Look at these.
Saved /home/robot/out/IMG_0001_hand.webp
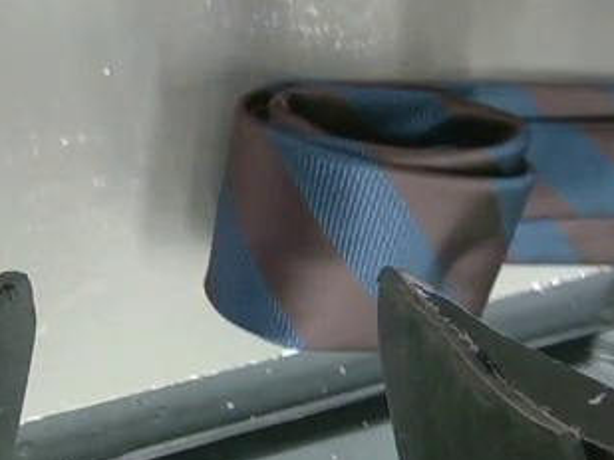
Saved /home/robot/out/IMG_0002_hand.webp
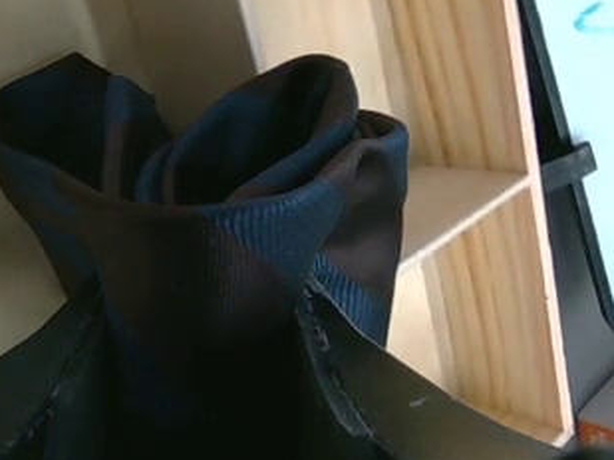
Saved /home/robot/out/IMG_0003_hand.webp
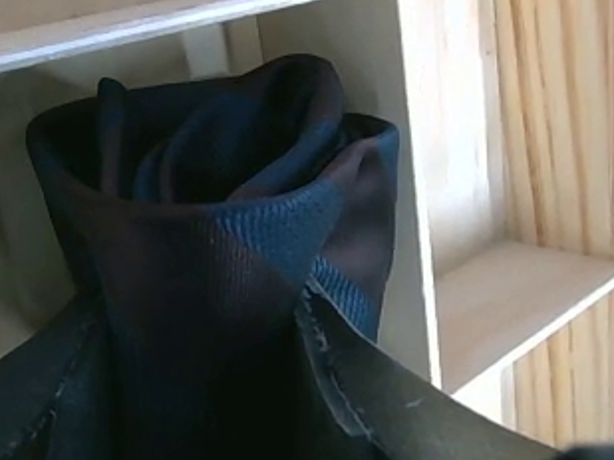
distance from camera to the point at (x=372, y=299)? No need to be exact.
150 mm
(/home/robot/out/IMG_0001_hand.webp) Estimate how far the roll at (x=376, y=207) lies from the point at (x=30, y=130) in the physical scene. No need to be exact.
96 mm
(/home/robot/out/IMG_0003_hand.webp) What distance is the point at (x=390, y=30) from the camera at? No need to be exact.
171 mm
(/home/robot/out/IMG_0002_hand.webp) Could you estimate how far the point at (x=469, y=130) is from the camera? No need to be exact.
283 mm
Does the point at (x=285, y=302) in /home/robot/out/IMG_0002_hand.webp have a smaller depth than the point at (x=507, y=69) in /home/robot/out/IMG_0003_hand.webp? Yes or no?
Yes
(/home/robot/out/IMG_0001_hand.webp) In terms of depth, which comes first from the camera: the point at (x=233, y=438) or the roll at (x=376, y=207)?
The roll at (x=376, y=207)
